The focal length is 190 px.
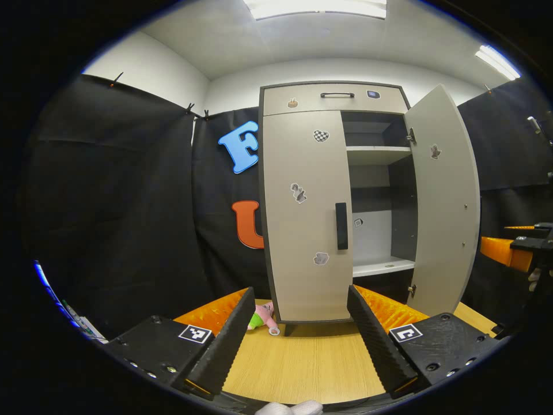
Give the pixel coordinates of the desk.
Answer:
(312,363)

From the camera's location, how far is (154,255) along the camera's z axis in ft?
2.373

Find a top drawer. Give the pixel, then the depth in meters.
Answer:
(335, 99), 0.485 meters

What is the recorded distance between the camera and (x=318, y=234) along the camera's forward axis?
1.629 feet

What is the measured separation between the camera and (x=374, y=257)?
0.739m

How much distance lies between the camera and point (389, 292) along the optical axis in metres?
0.641

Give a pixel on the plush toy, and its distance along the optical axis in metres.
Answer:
(264, 316), 0.678 metres

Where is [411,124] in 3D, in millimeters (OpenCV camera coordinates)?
(405, -305, 407)

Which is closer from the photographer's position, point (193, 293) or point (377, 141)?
point (377, 141)

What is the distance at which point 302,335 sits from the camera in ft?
1.904

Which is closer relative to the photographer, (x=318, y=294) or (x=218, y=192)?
(x=318, y=294)

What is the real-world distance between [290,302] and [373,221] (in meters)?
0.528

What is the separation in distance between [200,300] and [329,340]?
74.8 centimetres

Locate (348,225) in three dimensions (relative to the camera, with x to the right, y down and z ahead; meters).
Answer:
(0.197, 0.055, 0.474)

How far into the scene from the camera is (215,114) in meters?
1.106

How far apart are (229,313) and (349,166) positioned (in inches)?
31.13

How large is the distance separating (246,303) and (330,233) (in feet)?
1.329

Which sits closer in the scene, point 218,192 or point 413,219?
point 413,219

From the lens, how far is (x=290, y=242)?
512mm

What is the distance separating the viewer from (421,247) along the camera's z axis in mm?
422
